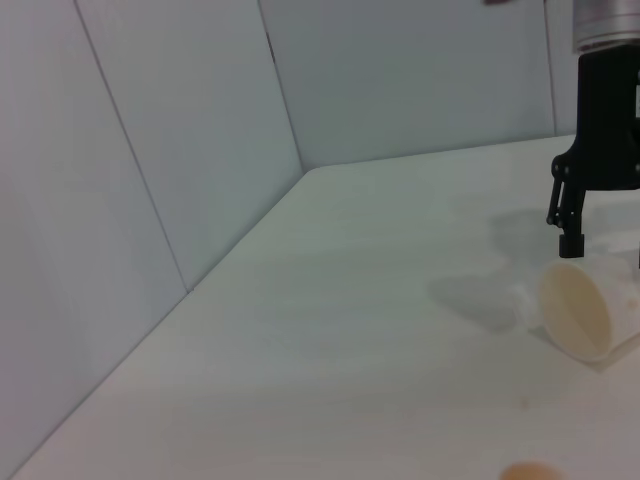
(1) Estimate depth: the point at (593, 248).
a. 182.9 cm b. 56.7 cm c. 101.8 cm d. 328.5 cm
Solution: b. 56.7 cm
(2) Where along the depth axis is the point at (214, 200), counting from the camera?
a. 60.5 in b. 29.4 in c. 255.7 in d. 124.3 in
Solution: b. 29.4 in
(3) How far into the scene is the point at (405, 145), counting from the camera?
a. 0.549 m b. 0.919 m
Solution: b. 0.919 m
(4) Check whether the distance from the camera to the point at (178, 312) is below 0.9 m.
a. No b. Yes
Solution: b. Yes
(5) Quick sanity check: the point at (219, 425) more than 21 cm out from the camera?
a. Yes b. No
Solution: a. Yes
